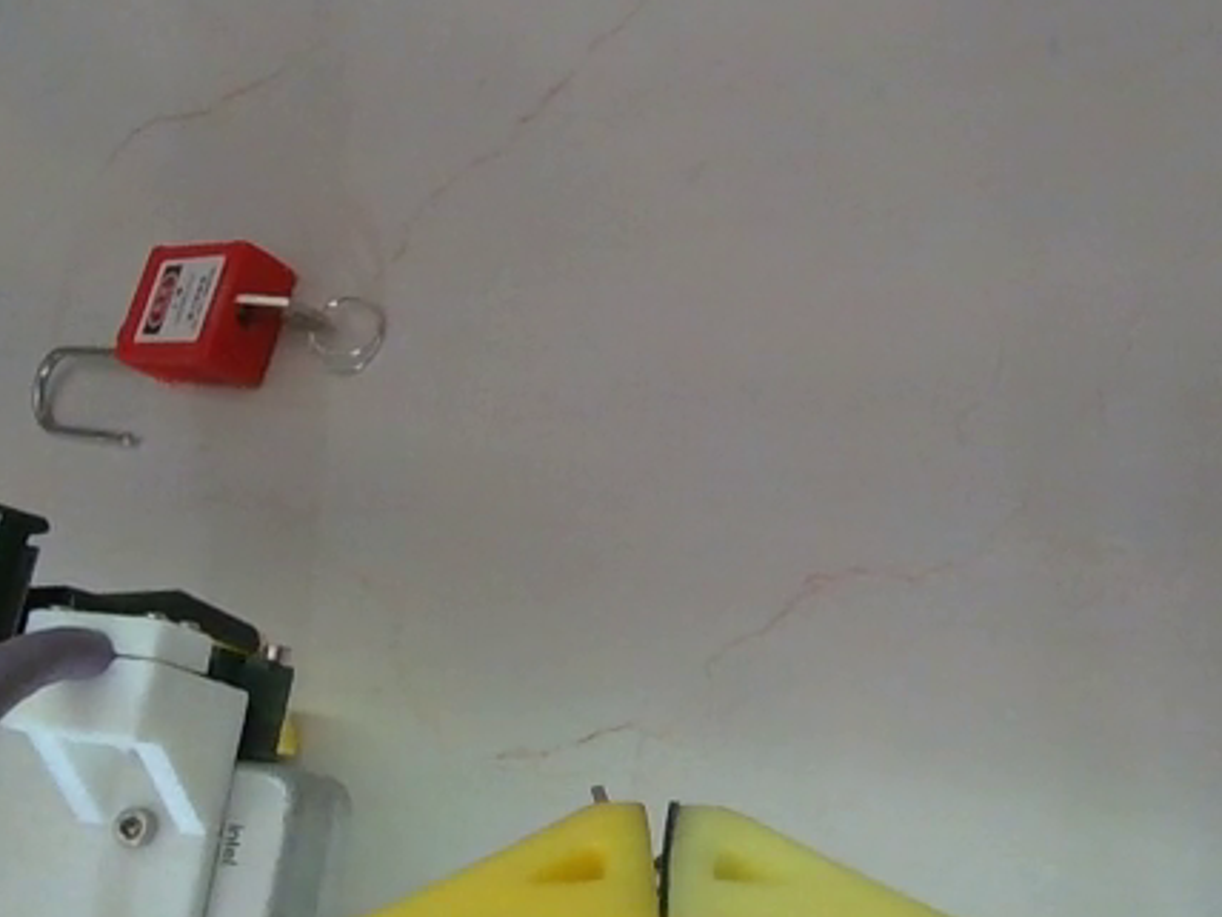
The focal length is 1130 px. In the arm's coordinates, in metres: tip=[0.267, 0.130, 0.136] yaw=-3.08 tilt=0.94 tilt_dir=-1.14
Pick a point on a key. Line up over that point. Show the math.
Key: pixel (266, 304)
Spot straight below the gripper: (978, 899)
Error right in the picture ≈ -0.180 m
Error up in the picture ≈ 0.159 m
Picture right, in the arm's axes = (cos(yaw), sin(yaw)) = (cos(-3.08), sin(-3.08)) = (-0.998, -0.062)
Picture up, in the arm's axes = (-sin(yaw), cos(yaw)) = (0.062, -0.998)
Move = error right · picture right + error up · picture up = -0.180 · (-0.998, -0.062) + 0.159 · (0.062, -0.998) = (0.189, -0.148) m
Target = tip + move = (0.267, 0.130) + (0.189, -0.148) = (0.456, -0.018) m
Distance to move = √(0.189² + (-0.148)²) = 0.240 m
Already lined up (within 0.02 m)? 0.240 ≥ 0.02, so no
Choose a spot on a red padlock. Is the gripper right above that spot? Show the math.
Red padlock: pixel (201, 318)
Spot straight below the gripper: (978, 899)
Error right in the picture ≈ -0.198 m
Error up in the picture ≈ 0.156 m
Picture right, in the arm's axes = (cos(yaw), sin(yaw)) = (cos(-3.08), sin(-3.08)) = (-0.998, -0.062)
Picture up, in the arm's axes = (-sin(yaw), cos(yaw)) = (0.062, -0.998)
Move = error right · picture right + error up · picture up = -0.198 · (-0.998, -0.062) + 0.156 · (0.062, -0.998) = (0.207, -0.143) m
Target = tip + move = (0.267, 0.130) + (0.207, -0.143) = (0.474, -0.013) m
Distance to move = √(0.207² + (-0.143)²) = 0.252 m
Lined up (within 0.02 m)? 0.252 ≥ 0.02, so no
